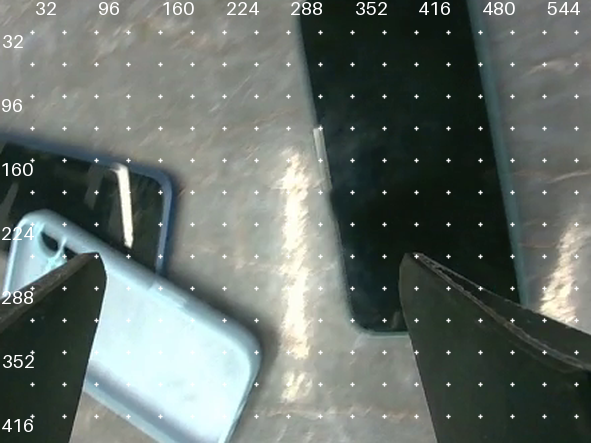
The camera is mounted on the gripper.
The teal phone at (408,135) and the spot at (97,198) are 16.4 cm apart.
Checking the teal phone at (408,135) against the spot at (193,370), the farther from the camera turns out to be the spot at (193,370).
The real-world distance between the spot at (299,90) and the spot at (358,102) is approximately 3.1 cm.
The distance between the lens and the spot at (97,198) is 27.2 cm.
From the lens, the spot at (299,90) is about 23.2 cm away.
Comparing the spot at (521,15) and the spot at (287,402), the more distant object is the spot at (287,402).
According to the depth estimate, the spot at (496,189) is 20.1 cm from the camera.
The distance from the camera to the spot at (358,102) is 21.5 cm.
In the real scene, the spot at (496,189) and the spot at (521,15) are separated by 6.6 cm, point to point.
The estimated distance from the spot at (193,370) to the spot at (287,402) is 5.1 cm.
